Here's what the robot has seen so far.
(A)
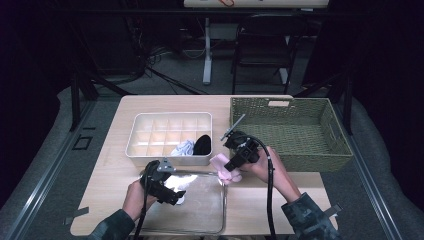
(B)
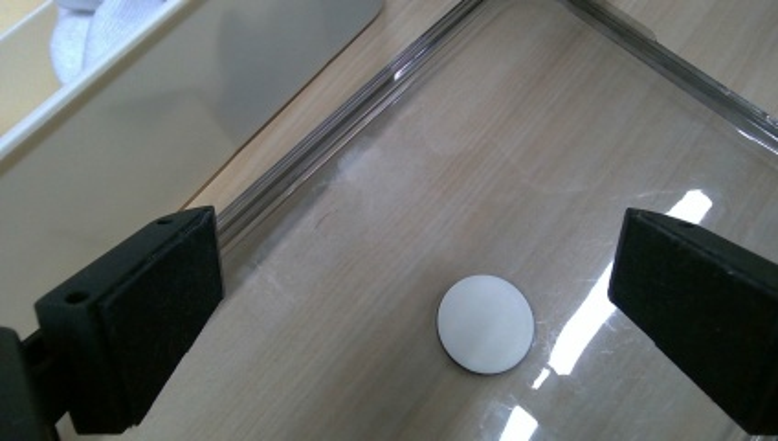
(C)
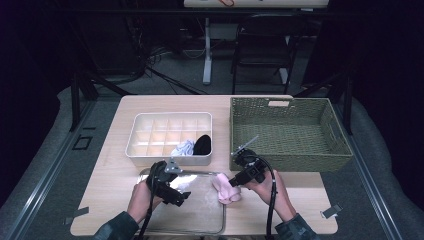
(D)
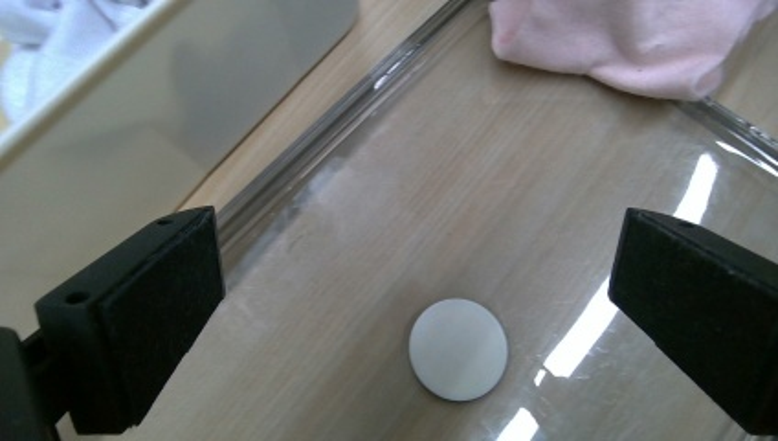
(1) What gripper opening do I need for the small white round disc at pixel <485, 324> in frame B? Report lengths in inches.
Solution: Approx. 1.4 in.
